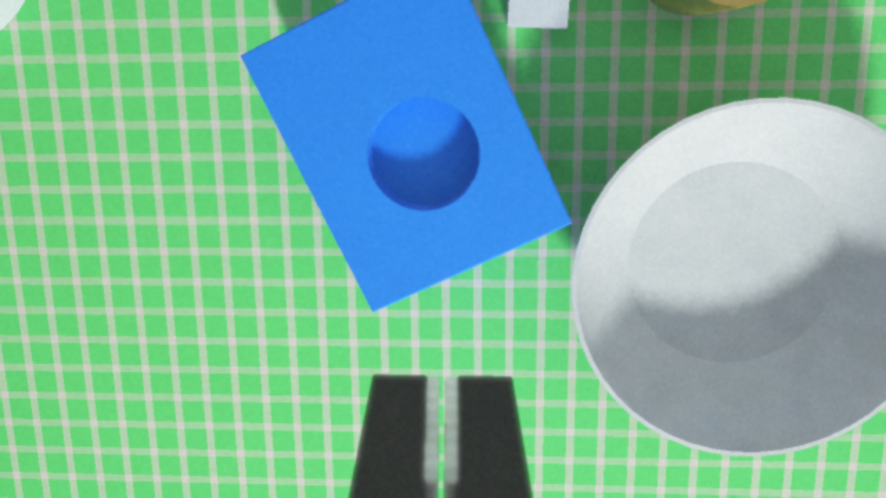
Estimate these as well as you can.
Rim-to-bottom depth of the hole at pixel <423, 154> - 0.9 cm
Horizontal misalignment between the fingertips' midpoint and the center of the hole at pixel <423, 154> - 4.0 cm
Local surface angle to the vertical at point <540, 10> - 90°
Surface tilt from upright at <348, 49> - 90°
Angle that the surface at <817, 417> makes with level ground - 62°
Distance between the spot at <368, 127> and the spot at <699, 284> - 13.5 cm
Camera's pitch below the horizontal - 76°
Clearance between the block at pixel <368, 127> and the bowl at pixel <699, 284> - 0.9 cm
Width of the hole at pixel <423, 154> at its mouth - 3.1 cm
